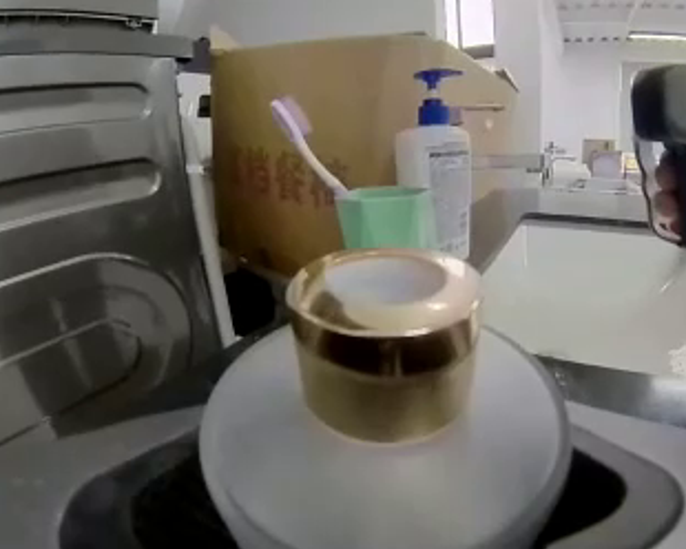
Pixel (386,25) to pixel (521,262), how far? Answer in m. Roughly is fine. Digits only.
0.99
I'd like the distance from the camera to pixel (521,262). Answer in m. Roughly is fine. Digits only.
0.37
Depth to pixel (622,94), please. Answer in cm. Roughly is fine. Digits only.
422
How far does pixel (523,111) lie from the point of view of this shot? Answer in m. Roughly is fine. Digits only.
1.45
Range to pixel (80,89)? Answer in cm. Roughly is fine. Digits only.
30
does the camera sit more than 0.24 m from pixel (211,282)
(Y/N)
Y.
